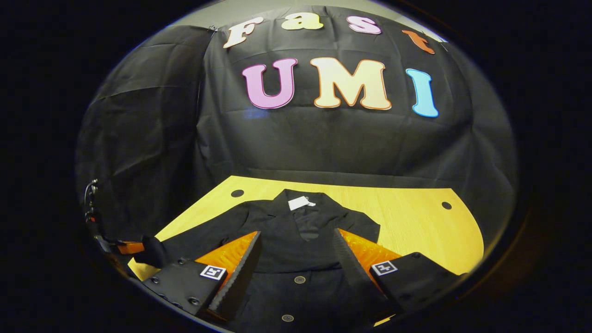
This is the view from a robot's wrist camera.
Input: is pixel (311, 274) more distant from the lens than the tabletop seen at (416, 222)
Output: nope
Input: Which of these is closer to the viewer: pixel (301, 202) or the garment seen at (296, 240)?
Output: the garment seen at (296, 240)
Input: Estimate the true distance between pixel (315, 107) and the tabletop seen at (416, 222).
Output: about 66.7 centimetres
Input: Which of pixel (171, 200) and pixel (323, 218) is at the greater distance from the camera?
Output: pixel (171, 200)
Input: How far does pixel (315, 107) lie from the point of view of this shot?
Output: about 62.9 centimetres
Input: Where along the depth axis is pixel (274, 79), counting from the camera?
Output: about 59.8 centimetres
Input: Determine the distance from the garment seen at (296, 240) to pixel (311, 274).
Output: about 11.5 centimetres
Input: depth from camera for pixel (293, 94)
Output: about 62.1 centimetres
